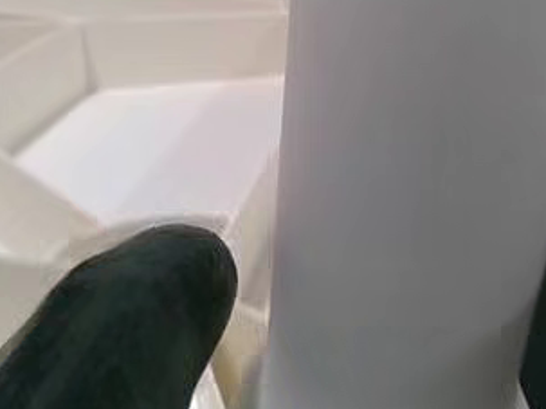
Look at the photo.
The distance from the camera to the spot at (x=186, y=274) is 3.4 in.
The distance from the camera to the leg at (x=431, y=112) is 2.8 in.
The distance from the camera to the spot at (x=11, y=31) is 11.4 in.
